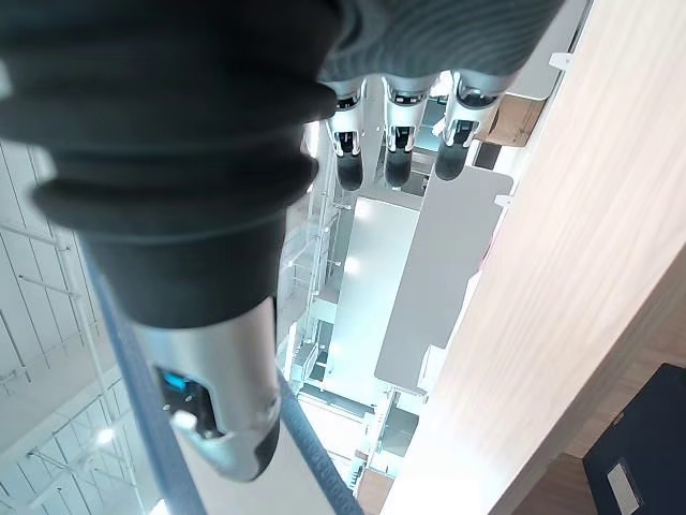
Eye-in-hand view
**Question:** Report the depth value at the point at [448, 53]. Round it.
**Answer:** 8 cm.

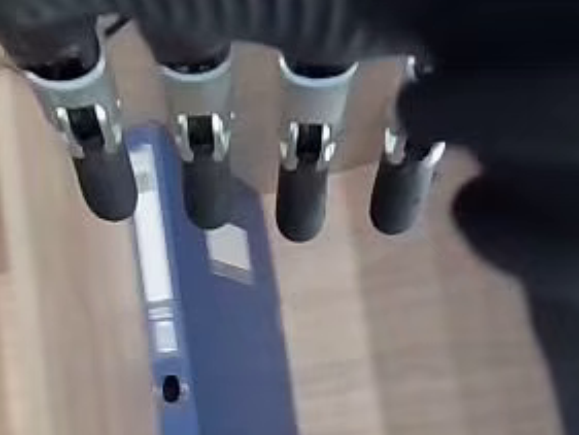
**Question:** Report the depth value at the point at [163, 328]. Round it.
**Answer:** 36 cm.

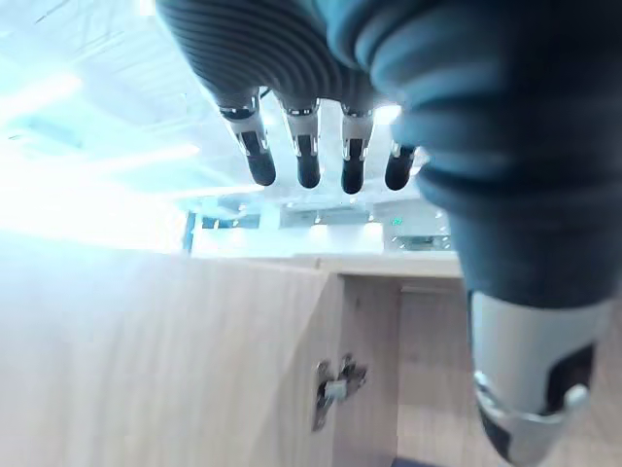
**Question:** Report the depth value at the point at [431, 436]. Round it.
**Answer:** 46 cm.

